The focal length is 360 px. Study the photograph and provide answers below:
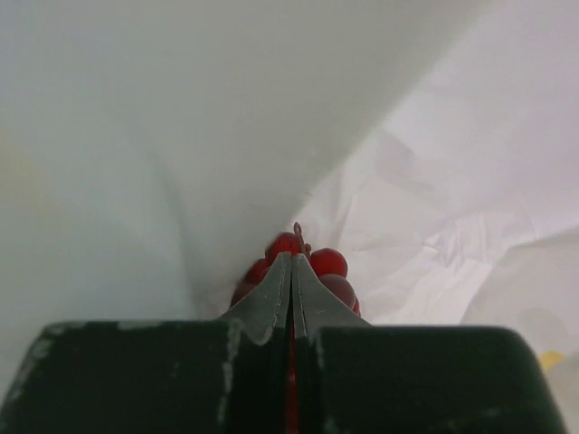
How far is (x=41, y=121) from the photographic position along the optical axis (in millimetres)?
92

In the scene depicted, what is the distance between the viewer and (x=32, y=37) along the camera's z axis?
0.09 m

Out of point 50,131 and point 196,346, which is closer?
point 196,346

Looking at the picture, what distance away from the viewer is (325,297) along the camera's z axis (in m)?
0.10

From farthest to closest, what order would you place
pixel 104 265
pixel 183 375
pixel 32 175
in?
pixel 104 265, pixel 32 175, pixel 183 375

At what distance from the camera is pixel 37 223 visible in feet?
0.31

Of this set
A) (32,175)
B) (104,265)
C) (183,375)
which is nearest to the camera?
(183,375)

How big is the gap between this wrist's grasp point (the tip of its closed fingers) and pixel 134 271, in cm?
6.1

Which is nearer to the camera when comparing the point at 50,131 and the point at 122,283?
the point at 50,131

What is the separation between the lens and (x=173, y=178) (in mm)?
136

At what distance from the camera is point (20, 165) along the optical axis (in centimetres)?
8.9

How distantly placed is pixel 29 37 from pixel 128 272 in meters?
0.07

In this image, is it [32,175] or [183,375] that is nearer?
[183,375]

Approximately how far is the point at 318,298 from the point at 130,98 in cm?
8.9

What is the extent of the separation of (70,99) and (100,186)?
0.086 feet

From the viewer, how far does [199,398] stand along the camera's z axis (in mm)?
30

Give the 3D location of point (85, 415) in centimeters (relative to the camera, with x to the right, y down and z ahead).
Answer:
(-1.8, 1.7, 3.0)

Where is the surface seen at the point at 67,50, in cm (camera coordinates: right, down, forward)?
(-6.3, -4.7, 9.7)

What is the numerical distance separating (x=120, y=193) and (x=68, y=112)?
29 millimetres

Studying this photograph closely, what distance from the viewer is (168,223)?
13.7 cm

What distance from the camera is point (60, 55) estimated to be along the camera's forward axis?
0.313ft

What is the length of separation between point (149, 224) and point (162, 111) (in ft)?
0.14

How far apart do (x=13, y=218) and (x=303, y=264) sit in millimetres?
85

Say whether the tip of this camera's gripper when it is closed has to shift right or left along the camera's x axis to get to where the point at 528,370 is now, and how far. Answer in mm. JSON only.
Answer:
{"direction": "right", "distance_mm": 23}

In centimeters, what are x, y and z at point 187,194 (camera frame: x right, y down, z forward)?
(-4.3, -1.0, 14.4)

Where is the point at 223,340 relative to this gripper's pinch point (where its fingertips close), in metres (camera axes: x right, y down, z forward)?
(-0.006, -0.005, -0.115)
